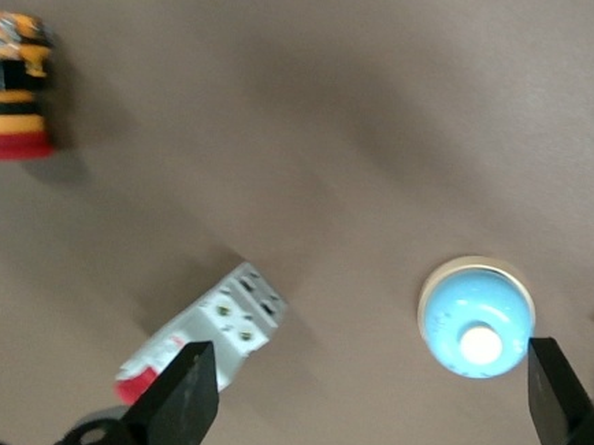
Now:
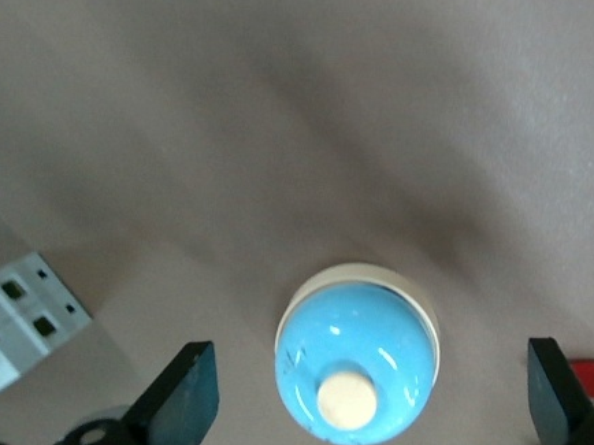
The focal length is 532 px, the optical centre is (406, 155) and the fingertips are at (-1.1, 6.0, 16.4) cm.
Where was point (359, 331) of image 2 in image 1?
[480, 301]
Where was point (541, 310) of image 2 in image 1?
out of view
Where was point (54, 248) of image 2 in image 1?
[258, 258]
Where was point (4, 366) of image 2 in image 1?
[257, 334]
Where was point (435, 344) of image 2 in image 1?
[530, 306]
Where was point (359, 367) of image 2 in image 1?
[485, 323]
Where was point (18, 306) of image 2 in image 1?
[252, 296]
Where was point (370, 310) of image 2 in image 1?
[485, 286]
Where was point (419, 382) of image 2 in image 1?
[524, 331]
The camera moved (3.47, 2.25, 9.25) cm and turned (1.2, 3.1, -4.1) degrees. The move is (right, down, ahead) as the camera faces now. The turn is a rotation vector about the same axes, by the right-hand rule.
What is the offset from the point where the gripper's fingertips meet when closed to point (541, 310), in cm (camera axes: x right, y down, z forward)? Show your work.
Match in image 1: out of view, so can't triangulate
Depth by eye ≈ 20.7 cm
Right of the camera = (x - centre x) · depth / focal length = (541 - 406) · 20.7 / 532 = 5.3 cm
Down from the camera = (y - centre y) · depth / focal length = (310 - 155) · 20.7 / 532 = 6.0 cm
Offset = (right, down, depth) - fingertips = (5.3, 6.0, 20.7) - (-1.1, 6.0, 16.4) = (6.4, 0.0, 4.3) cm
Between the fingers? no
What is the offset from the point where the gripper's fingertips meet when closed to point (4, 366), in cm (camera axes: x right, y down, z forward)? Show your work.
Match in image 1: (257, 334)
Lens distortion: small
Without the rotation = (257, 334) rotated by (-1.2, -3.1, 4.1) degrees = (211, 337)
Parallax in x = 211 - 4 = 207 px
Pixels from centre = 211 - 406 = -195 px
Depth = (focal length · move right - pixels from centre · move ahead) / parallax = (532 · 3.47 - (-195) · 9.25) / 207 = (1846.04 - (-1803.75)) / 207 = 3649.79 / 207 = 17.6 cm
Right of the camera ≈ -13.5 cm
Down from the camera ≈ 7.1 cm
Offset = (right, down, depth) - fingertips = (-13.5, 7.1, 17.6) - (-1.1, 6.0, 16.4) = (-12.4, 1.1, 1.2) cm
Between the fingers? no
